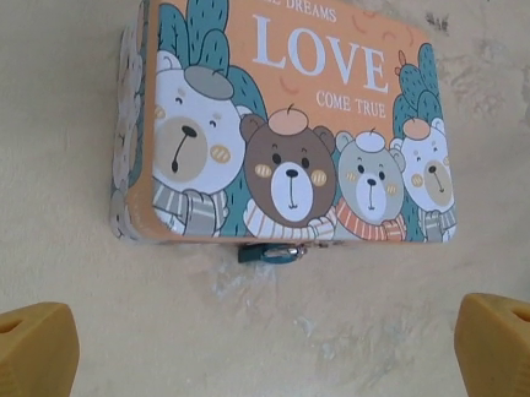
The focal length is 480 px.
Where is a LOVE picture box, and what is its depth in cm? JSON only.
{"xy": [287, 104], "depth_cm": 22.5}
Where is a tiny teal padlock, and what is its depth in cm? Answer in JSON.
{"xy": [269, 253], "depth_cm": 25.0}
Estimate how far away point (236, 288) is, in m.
0.268
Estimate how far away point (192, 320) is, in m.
0.251
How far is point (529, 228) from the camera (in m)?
0.425
